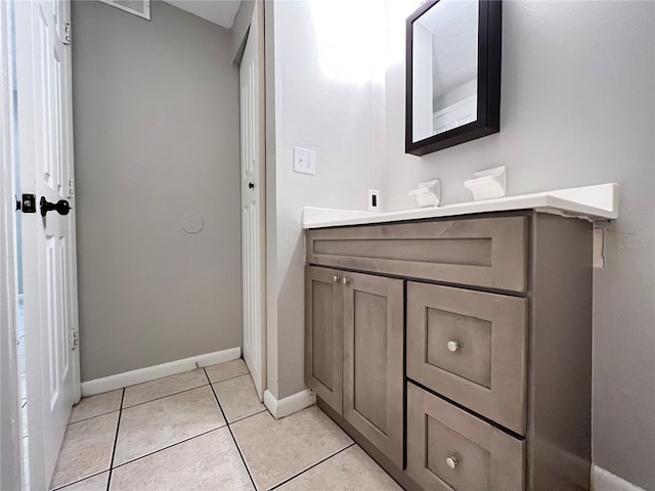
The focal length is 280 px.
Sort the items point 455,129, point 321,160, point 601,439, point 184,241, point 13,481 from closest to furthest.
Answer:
point 13,481 < point 601,439 < point 455,129 < point 321,160 < point 184,241

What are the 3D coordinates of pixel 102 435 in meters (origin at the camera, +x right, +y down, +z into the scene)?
(-0.91, 0.77, 1.13)

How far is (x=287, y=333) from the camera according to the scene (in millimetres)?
1267

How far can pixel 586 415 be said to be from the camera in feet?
2.60

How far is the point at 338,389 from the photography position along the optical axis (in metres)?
1.08

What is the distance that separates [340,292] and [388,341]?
0.28 metres

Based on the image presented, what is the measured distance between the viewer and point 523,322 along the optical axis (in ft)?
1.82

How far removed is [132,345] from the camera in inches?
60.6

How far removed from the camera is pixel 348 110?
57.4 inches

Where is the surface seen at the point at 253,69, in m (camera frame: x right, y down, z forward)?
(-0.38, -0.90, 1.41)

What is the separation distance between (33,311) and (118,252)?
84 centimetres

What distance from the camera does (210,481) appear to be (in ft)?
2.95

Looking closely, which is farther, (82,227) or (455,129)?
(82,227)

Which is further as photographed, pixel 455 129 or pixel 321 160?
pixel 321 160

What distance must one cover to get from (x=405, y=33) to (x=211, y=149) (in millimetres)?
1277

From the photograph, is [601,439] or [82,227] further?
[82,227]

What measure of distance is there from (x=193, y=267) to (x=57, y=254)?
680 mm

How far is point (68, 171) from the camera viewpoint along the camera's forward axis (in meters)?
1.30

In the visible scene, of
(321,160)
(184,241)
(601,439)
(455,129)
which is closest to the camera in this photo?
(601,439)

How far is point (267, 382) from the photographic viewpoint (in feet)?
4.40

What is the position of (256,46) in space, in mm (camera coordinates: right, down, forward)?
(-341, -955, 1326)

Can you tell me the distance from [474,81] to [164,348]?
2059 mm

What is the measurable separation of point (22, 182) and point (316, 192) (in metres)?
0.97
